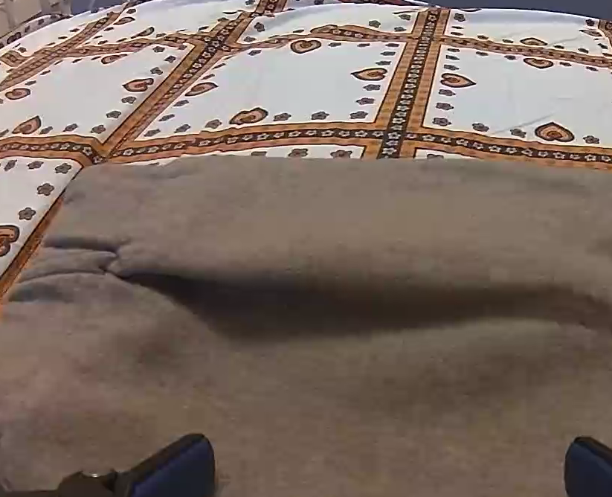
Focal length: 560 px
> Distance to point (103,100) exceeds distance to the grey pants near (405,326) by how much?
~237mm.
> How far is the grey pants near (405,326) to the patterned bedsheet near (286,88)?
~258mm.
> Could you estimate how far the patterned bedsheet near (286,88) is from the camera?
~398mm.
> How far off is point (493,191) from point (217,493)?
~175mm.
